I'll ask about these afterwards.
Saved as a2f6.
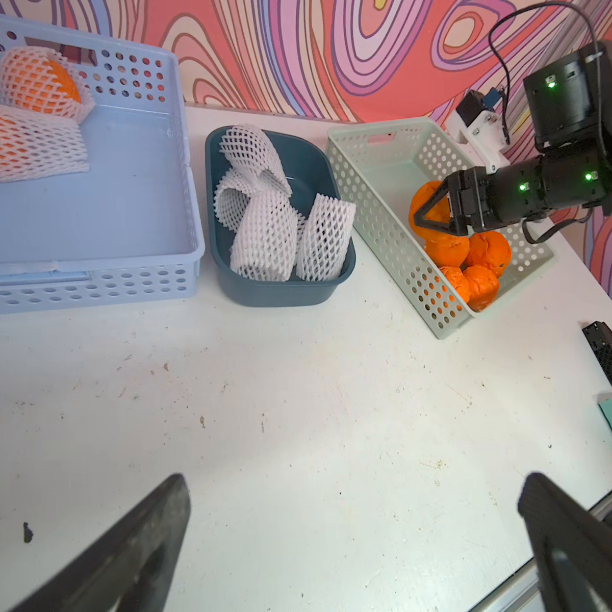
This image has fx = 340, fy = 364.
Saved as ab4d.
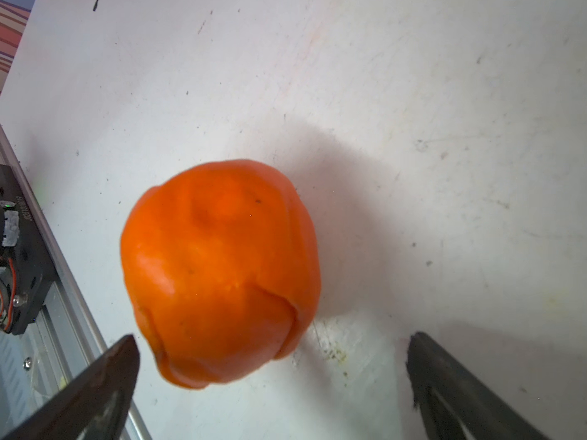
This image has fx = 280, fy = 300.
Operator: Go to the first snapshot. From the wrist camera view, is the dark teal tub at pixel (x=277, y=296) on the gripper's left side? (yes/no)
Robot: Yes
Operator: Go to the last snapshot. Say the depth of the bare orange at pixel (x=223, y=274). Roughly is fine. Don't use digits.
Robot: Eight centimetres
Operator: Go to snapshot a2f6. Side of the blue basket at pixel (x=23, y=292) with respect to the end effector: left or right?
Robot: Left
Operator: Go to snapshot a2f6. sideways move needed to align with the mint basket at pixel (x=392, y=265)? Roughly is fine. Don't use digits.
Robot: Right by five centimetres
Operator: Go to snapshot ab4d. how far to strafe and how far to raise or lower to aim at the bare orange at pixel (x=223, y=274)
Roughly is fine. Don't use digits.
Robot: Left by one centimetre, up by three centimetres
